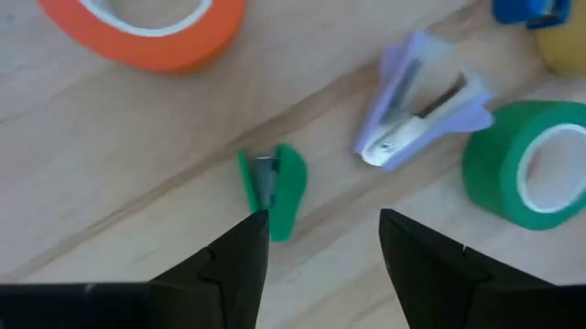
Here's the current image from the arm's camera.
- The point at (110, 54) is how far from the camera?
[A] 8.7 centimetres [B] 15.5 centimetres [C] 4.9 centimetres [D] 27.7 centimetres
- A
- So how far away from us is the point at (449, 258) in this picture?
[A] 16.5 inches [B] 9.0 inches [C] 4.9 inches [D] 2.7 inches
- D
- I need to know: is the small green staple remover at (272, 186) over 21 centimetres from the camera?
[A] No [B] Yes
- A
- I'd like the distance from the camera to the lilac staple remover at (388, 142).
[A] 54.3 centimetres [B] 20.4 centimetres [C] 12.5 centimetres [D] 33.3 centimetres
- C
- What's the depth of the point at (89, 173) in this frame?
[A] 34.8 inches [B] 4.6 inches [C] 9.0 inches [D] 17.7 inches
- B
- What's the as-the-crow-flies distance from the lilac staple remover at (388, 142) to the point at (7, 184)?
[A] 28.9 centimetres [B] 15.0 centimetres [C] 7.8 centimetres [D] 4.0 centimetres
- B
